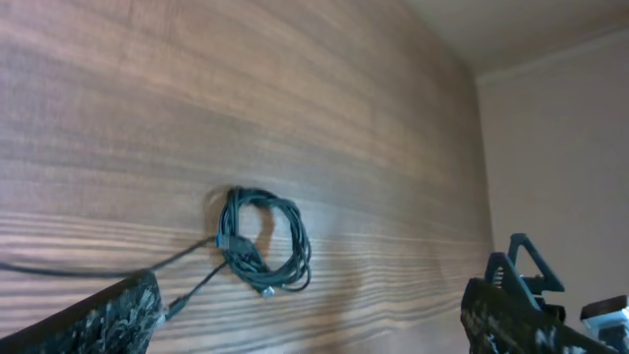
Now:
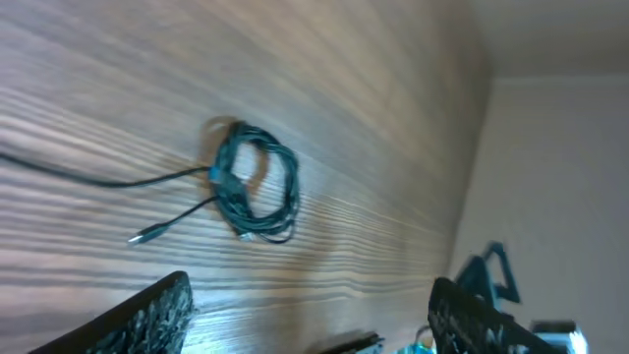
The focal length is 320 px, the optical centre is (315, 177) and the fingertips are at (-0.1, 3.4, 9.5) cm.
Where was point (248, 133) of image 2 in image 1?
[245, 196]
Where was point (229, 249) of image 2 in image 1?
[255, 308]
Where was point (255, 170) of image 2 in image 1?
[261, 227]
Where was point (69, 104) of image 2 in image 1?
[84, 213]
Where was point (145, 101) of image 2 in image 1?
[148, 193]
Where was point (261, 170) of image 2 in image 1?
[267, 226]
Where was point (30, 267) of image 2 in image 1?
out of view
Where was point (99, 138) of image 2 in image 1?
[114, 235]
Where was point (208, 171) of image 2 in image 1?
[216, 239]
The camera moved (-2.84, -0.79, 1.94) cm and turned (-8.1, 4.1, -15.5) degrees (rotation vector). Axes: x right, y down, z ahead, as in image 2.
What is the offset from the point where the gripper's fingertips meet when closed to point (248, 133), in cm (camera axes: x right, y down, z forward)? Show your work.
In image 1: (245, 196)
Lens distortion: small
With the camera's turn undone = (245, 196) rotated by (8.1, -4.1, 15.5) degrees = (224, 128)
Parallax in x = 224 - 248 = -24 px
Pixels from centre = 224 - 315 = -91 px
Depth = (focal length * move right - pixels from centre * move ahead) / parallax = (320 * (-2.84) - (-91) * 1.94) / (-24) = (-908.8 - (-176.54)) / (-24) = -732.26 / (-24) = 30.5 cm
Right of the camera = (x - centre x) * depth / focal length = (248 - 315) * 30.5 / 320 = -6.4 cm
Down from the camera = (y - centre y) * depth / focal length = (133 - 177) * 30.5 / 320 = -4.2 cm
Offset = (right, down, depth) - fingertips = (-6.4, -4.2, 30.5) - (-0.1, 3.4, 9.5) = (-6.3, -7.6, 21.0) cm
Between the fingers? no
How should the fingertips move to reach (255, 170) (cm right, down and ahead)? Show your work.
In image 1: (261, 227)
Lens distortion: small
With the camera's turn undone = (261, 227) rotated by (8.1, -4.1, 15.5) degrees = (232, 163)
Parallax in x = 232 - 255 = -23 px
Pixels from centre = 232 - 315 = -83 px
Depth = (focal length * move right - pixels from centre * move ahead) / parallax = (320 * (-2.84) - (-83) * 1.94) / (-23) = (-908.8 - (-161.02)) / (-23) = -747.78 / (-23) = 32.5 cm
Right of the camera = (x - centre x) * depth / focal length = (255 - 315) * 32.5 / 320 = -6.1 cm
Down from the camera = (y - centre y) * depth / focal length = (170 - 177) * 32.5 / 320 = -0.7 cm
Offset = (right, down, depth) - fingertips = (-6.1, -0.7, 32.5) - (-0.1, 3.4, 9.5) = (-6.0, -4.1, 23.0) cm
Between the fingers? no
